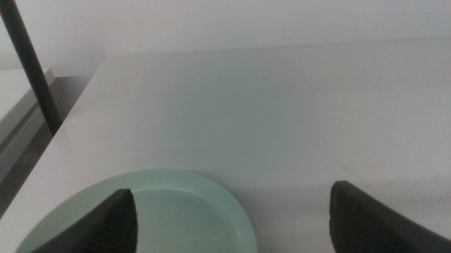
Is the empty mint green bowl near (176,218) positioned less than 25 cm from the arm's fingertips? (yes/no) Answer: Yes
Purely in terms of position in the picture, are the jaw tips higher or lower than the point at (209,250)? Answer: Higher
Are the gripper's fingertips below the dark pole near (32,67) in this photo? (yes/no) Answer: Yes
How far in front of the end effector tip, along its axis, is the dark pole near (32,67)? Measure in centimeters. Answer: Approximately 28.3 cm
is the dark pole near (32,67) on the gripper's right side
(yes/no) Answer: No
